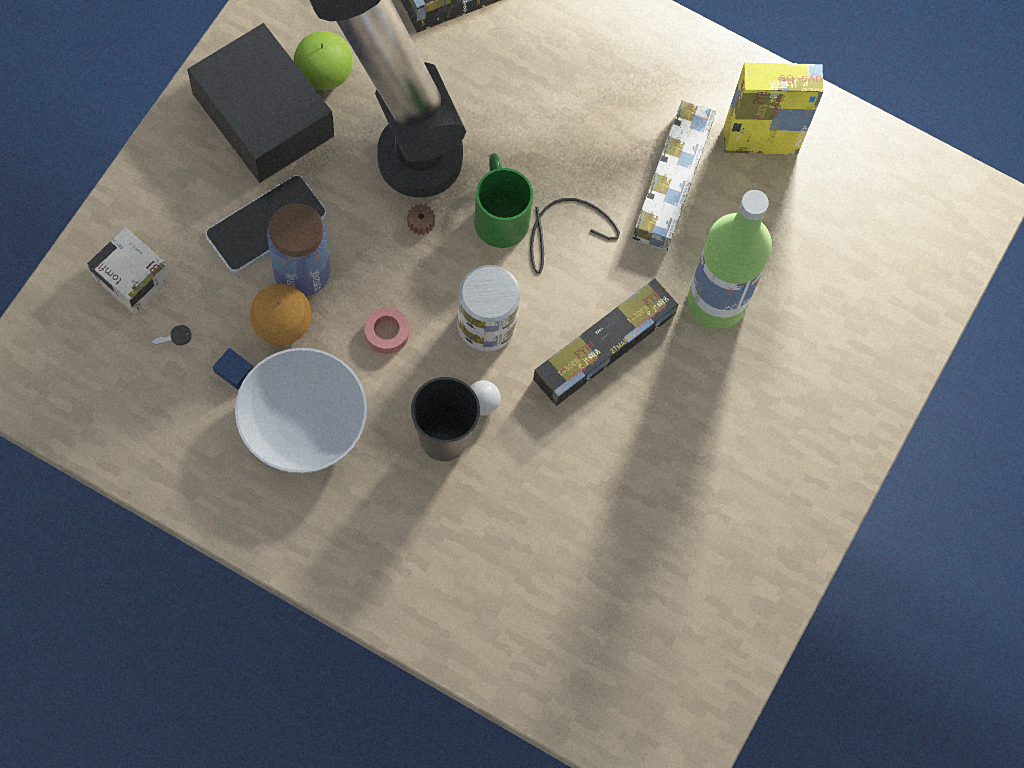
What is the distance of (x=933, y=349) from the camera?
254.3 cm

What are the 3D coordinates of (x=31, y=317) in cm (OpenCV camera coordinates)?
(-59.6, -8.3, 250.2)

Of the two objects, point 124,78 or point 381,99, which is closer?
point 381,99

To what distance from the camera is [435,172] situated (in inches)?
100.55

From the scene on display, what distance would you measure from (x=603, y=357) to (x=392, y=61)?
1.544ft

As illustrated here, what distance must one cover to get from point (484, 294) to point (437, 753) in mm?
967

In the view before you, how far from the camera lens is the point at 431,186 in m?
2.551

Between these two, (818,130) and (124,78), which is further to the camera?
(124,78)

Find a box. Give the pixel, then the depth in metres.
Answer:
(261, 102), 2.535 metres

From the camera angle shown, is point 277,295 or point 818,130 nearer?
point 277,295

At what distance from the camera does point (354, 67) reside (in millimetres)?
2637

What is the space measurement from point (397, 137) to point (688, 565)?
2.059 feet

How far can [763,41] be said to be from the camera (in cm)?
354.5

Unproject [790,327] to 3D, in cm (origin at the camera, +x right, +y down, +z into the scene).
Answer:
(35.2, -7.1, 254.4)

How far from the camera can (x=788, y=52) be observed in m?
3.540

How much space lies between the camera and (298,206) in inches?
95.10

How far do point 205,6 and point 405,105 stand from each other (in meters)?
1.268

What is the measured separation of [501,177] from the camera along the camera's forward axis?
8.274 ft

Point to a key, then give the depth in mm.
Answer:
(176, 336), 2498 mm
